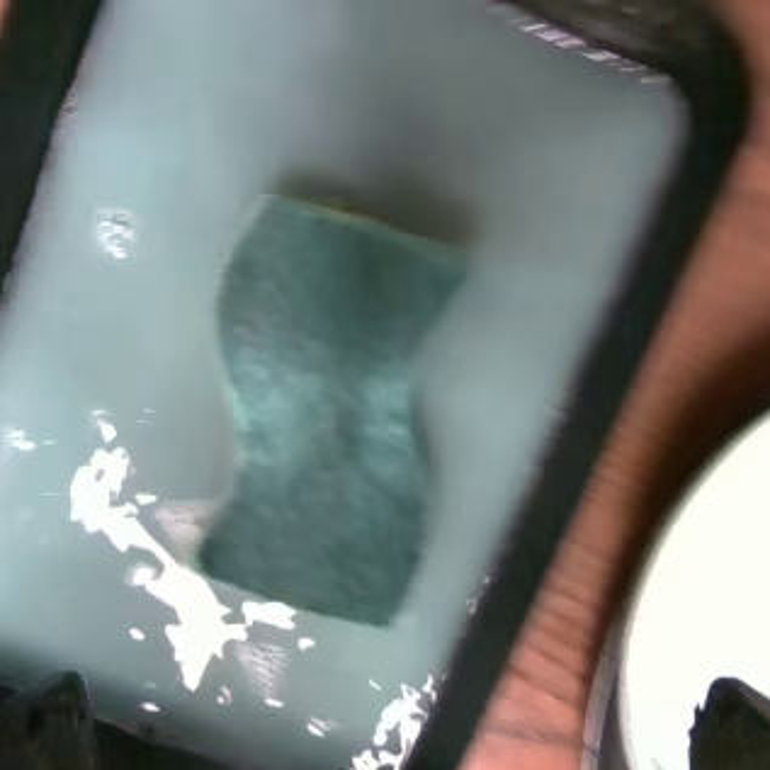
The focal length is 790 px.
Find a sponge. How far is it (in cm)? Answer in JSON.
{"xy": [336, 290], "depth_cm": 21.7}
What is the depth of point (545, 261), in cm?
24.3
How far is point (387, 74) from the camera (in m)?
0.233
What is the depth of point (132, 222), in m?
0.237
